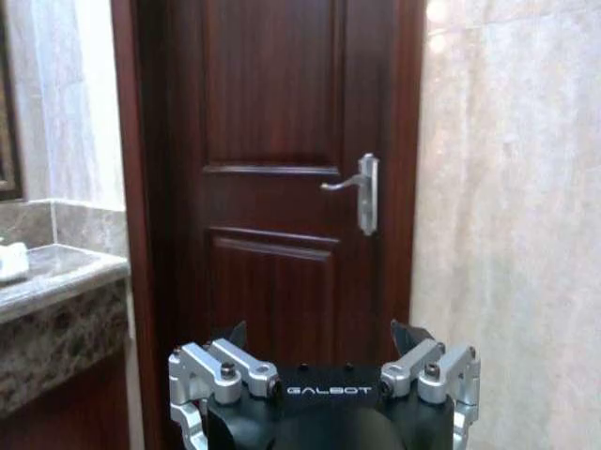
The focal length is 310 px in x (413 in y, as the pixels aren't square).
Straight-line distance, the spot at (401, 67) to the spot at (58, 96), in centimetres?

That's roughly 110.2 centimetres.

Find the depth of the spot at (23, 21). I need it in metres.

Somewhere near 0.996 metres.

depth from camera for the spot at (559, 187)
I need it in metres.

About 0.515 metres.

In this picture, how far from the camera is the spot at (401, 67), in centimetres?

Looks like 58.2 centimetres.

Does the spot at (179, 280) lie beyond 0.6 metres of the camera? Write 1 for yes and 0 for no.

1

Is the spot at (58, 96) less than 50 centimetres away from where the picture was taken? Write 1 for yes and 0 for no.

0

